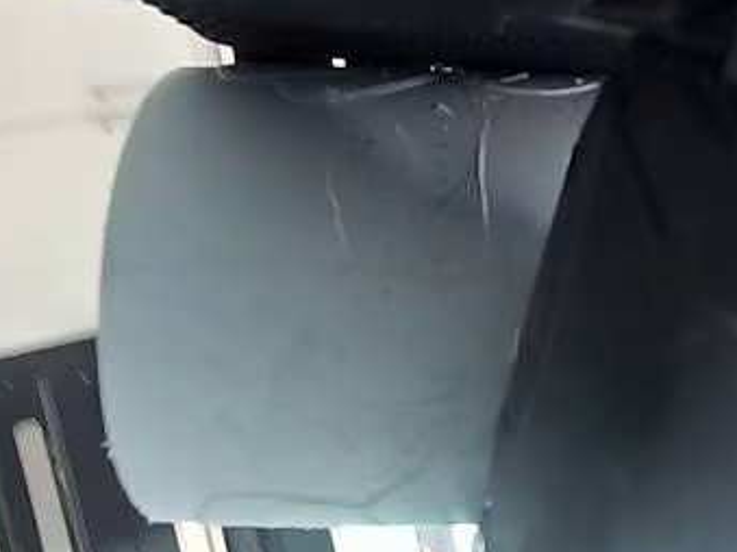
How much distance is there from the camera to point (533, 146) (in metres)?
0.07

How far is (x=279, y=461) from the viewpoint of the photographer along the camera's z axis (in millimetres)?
82

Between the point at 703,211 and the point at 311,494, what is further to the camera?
the point at 311,494

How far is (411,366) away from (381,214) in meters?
0.02

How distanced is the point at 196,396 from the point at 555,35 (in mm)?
56

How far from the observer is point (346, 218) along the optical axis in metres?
0.08

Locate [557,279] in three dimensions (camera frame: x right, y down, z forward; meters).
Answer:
(0.018, 0.000, 0.062)

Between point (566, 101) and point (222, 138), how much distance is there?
41mm

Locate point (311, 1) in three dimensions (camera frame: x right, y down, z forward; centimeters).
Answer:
(-0.5, -2.6, 6.1)

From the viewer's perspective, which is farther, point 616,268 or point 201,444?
point 201,444

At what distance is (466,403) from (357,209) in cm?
2.6

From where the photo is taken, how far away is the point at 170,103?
83 mm

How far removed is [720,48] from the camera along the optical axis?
4.8 cm

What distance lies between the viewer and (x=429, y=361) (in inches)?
3.03

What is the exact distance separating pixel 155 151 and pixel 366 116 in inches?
0.97

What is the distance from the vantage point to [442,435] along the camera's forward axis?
0.254ft

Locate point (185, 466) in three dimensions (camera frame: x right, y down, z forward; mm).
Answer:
(-20, 21, 84)

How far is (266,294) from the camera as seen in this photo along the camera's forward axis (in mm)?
80

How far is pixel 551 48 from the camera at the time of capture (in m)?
0.07

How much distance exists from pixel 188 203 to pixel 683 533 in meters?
0.06

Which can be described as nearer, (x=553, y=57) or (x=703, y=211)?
(x=703, y=211)
